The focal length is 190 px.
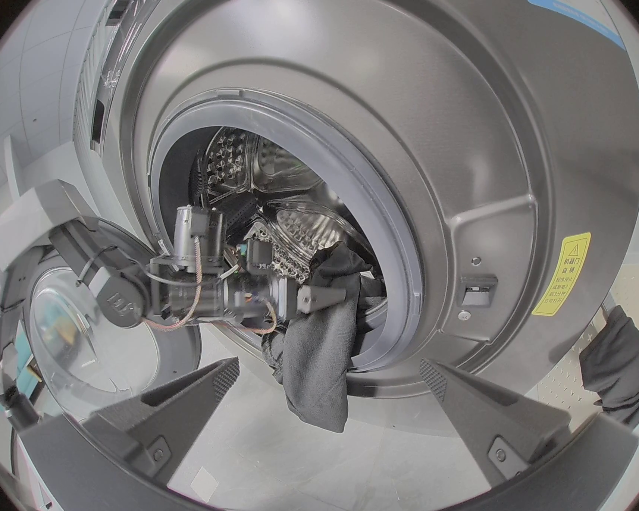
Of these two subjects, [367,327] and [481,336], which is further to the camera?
[367,327]

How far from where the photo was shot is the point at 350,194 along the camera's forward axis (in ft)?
0.310

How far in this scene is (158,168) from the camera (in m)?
0.148

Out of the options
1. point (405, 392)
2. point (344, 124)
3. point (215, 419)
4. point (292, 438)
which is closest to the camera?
point (344, 124)

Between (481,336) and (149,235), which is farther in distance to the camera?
(149,235)

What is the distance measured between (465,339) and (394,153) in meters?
0.140

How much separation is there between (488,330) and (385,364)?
4.30 inches

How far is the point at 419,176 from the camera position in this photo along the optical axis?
0.080 meters

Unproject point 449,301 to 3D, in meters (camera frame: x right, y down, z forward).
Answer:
(0.083, 0.029, 0.107)

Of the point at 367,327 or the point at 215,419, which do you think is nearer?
the point at 367,327

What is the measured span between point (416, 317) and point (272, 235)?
49.1cm

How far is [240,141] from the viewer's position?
40.4 centimetres

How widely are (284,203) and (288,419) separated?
0.613 m

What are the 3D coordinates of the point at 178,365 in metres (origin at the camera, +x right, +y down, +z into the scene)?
(-0.291, 0.221, 0.309)

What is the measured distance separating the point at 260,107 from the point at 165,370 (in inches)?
18.57

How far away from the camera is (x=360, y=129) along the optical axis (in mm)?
79

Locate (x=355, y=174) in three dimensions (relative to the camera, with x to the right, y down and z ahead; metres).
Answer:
(0.017, -0.039, 0.087)

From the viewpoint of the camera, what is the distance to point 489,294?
0.090 meters

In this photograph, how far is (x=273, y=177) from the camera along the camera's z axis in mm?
473

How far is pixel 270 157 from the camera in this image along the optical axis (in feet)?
1.502

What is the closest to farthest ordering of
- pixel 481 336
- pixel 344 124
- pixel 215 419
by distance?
pixel 344 124
pixel 481 336
pixel 215 419

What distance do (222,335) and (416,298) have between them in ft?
1.325

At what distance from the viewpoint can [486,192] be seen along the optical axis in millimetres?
66
